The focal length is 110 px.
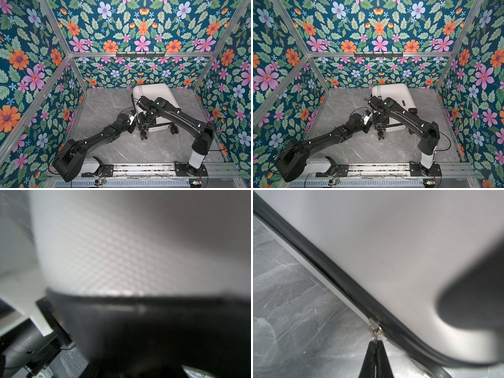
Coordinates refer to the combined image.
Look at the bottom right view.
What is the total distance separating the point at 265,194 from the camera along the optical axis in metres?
0.069

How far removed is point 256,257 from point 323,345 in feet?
0.752

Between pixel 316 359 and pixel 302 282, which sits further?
pixel 302 282

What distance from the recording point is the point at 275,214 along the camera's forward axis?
0.074m

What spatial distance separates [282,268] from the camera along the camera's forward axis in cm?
22.6

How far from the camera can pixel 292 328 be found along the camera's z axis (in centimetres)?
18.3

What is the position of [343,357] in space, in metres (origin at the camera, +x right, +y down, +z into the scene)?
(-0.057, 0.111, 0.176)

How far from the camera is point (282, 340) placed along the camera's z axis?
174 millimetres

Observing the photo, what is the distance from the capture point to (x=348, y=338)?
0.616 ft

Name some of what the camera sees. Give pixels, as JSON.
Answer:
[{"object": "black zipper band", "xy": [328, 277]}]

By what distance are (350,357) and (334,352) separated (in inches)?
1.10

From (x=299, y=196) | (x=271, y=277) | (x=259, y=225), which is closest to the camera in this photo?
(x=299, y=196)

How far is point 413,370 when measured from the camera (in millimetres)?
180

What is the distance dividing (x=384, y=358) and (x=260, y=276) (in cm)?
28.3

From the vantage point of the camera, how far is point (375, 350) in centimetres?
8.0

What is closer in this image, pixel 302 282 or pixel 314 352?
pixel 314 352

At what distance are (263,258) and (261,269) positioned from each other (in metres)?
0.025

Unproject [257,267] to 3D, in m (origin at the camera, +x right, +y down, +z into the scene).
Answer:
(-0.246, -0.032, 0.220)
